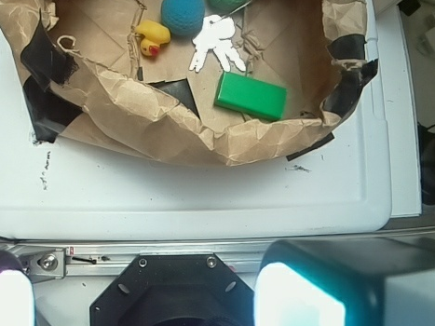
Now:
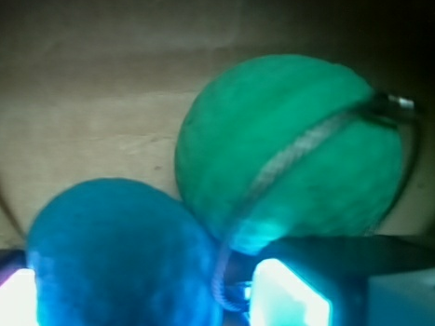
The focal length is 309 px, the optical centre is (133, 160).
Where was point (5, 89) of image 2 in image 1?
out of view
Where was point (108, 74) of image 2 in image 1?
out of view
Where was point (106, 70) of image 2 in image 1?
out of view
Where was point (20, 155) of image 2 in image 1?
out of view
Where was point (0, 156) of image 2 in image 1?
out of view
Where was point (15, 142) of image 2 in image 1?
out of view
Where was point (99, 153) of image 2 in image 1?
out of view
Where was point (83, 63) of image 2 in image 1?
out of view
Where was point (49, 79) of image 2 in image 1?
out of view
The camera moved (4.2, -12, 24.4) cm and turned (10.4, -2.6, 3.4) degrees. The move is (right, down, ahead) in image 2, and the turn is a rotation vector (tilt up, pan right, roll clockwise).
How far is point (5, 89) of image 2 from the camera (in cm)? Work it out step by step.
In image 1: out of view, so can't triangulate
Depth by eye ~ 8.4 cm
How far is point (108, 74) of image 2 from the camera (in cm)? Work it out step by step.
In image 1: out of view, so can't triangulate
Depth by eye ~ 8.3 cm
